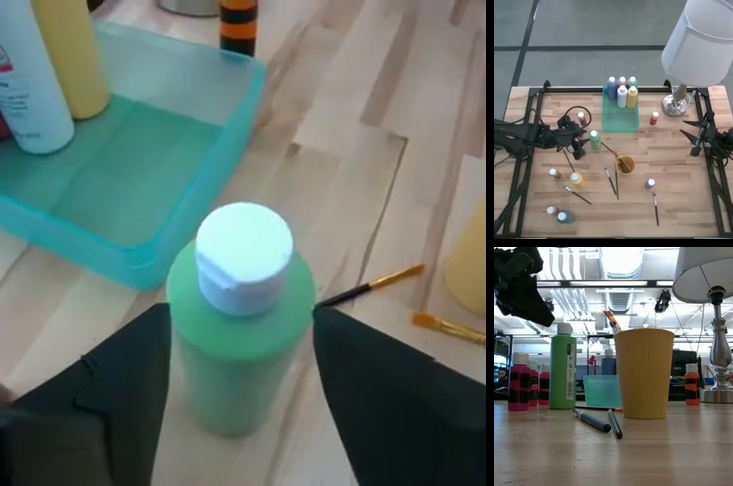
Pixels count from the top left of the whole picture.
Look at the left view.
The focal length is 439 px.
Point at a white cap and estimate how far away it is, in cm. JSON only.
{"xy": [243, 253], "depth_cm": 11.6}
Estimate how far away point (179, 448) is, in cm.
23.8
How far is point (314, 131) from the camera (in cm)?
36.9
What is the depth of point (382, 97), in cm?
39.0
